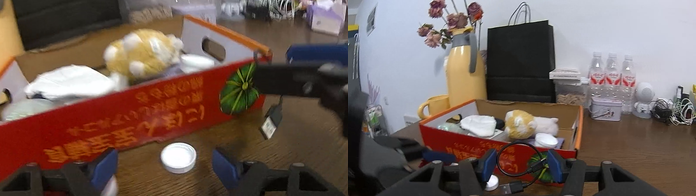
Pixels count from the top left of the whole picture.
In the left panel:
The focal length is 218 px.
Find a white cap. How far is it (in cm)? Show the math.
Pixel: (178, 157)
Endpoints: (160, 158), (197, 158)
Size in pixels = 197 - 160 = 37 px
True size: about 3.2 cm
Depth = focal length * true size / size in pixels = 218 * 3.2 / 37 = 18.9 cm
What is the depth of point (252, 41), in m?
0.23
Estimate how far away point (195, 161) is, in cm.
18.1
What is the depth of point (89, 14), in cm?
44.5
